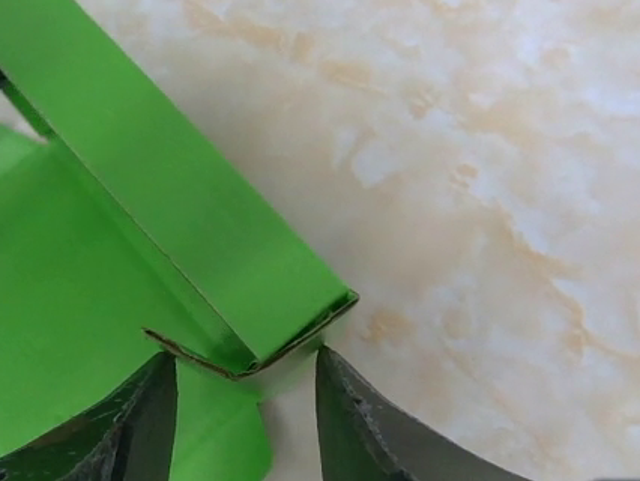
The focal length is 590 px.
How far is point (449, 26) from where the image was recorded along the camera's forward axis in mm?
216

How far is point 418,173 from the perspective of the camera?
0.671 feet

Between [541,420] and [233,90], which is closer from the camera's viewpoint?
[541,420]

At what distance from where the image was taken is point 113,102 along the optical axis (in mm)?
122

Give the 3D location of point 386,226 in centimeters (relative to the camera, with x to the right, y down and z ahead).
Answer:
(2.2, -0.4, 20.1)

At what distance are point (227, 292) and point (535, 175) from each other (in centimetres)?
13.0

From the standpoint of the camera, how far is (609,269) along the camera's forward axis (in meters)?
0.198

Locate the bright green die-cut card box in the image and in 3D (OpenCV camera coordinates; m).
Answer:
(38,280), at (-0.098, 0.014, 0.196)

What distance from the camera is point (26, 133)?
8.20 inches

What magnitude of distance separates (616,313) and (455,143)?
0.075m

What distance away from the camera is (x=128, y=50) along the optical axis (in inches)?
8.44

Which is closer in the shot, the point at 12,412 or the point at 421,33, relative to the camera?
the point at 12,412

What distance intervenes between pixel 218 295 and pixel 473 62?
0.142 meters

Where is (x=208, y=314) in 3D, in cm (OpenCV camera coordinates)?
(-3.7, 2.5, 19.3)

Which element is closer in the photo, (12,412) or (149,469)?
(149,469)

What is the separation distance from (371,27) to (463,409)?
0.134 meters

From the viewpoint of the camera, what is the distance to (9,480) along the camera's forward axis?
0.217 ft

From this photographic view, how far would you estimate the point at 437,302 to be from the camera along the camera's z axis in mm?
196
